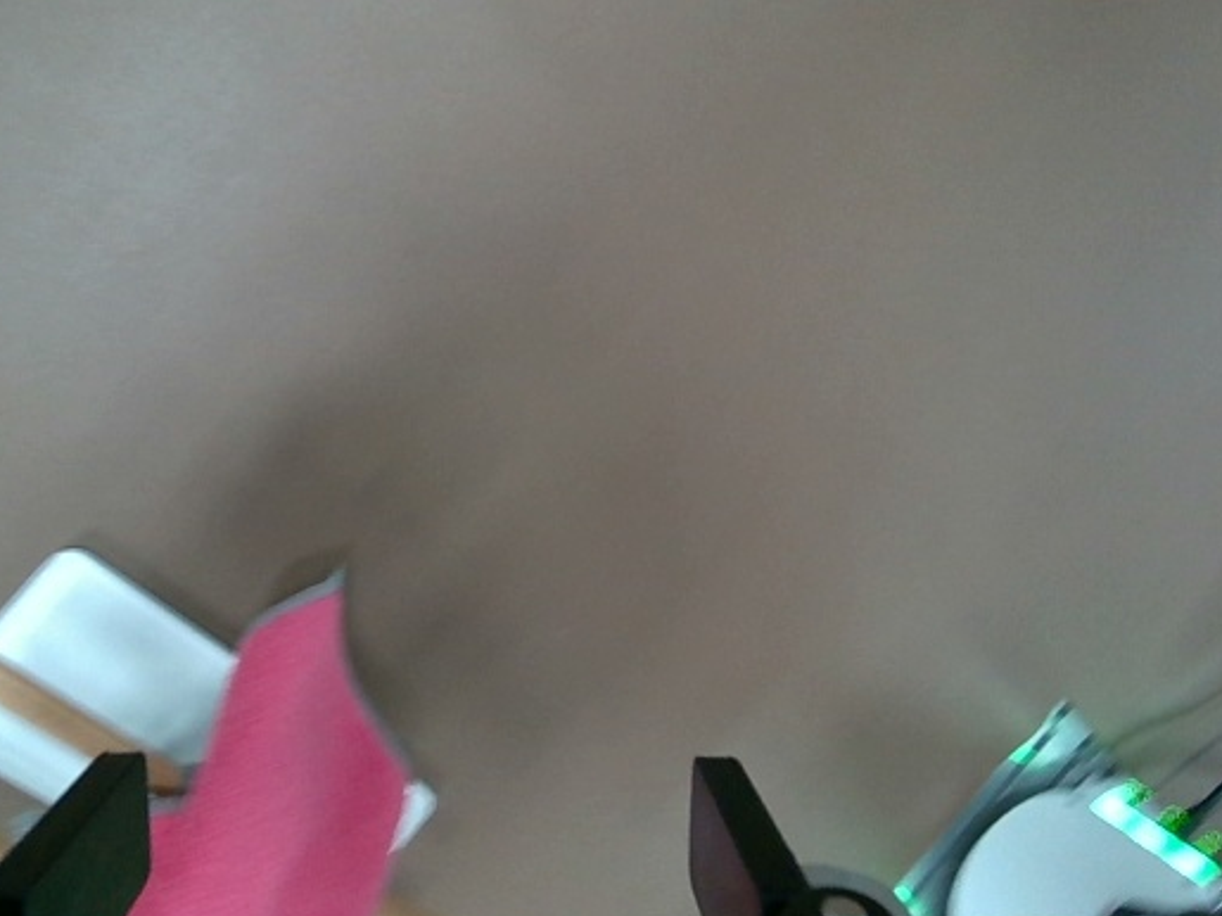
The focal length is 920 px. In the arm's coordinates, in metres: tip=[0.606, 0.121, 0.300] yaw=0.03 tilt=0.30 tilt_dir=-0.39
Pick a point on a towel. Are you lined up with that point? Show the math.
Towel: pixel (274, 855)
Where the gripper would land: (295, 432)
Gap right in the picture ≈ -0.027 m
Gap up in the picture ≈ -0.140 m
Picture right, in the arm's axes = (cos(yaw), sin(yaw)) = (cos(0.03), sin(0.03)) = (1.000, 0.030)
Picture up, in the arm's axes = (-sin(yaw), cos(yaw)) = (-0.030, 1.000)
Move = gap right × picture right + gap up × picture up = -0.027 × (1.000, 0.030) + (-0.140) × (-0.030, 1.000) = (-0.023, -0.141) m
Goal = tip + move = (0.606, 0.121) + (-0.023, -0.141) = (0.583, -0.020) m
Length of the move = √((-0.023)² + (-0.141)²) = 0.143 m
Lined up (within 0.02 m)? 0.143 ≥ 0.02, so no
